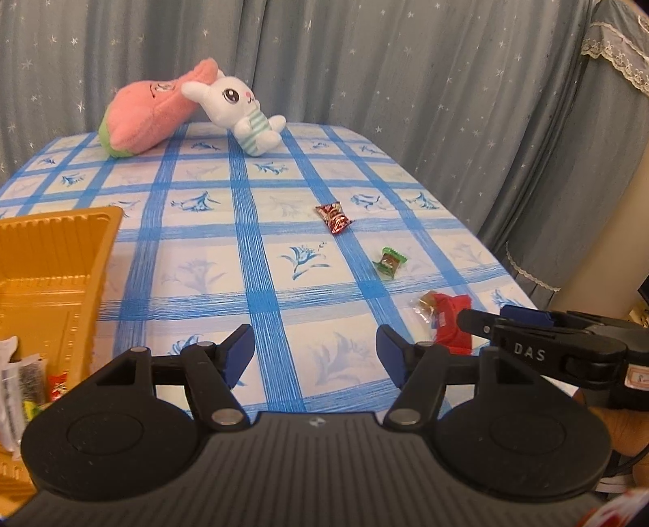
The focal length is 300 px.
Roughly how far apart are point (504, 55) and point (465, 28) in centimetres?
18.6

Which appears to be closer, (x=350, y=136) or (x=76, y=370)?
(x=76, y=370)

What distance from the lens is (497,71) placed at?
2.538ft

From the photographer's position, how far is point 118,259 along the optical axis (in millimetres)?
274

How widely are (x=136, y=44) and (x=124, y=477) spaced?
0.815 meters

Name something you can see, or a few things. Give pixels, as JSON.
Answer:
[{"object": "orange tray", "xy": [53, 260]}]

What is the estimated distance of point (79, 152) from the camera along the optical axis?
451 millimetres

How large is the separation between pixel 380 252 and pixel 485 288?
0.146 m

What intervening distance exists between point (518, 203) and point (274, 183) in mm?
1253

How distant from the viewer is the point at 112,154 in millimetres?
426

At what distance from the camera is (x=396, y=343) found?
0.112m

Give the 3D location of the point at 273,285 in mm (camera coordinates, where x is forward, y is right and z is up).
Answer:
(292, -42, -28)

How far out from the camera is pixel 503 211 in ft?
3.901

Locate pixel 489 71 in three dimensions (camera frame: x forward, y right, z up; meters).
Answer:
(0.779, 0.603, 0.642)

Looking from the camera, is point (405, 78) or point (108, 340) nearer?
point (108, 340)

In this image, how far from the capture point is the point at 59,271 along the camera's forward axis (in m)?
0.231

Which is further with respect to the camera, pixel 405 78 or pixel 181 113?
pixel 405 78

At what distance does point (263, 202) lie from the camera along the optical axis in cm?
39.7
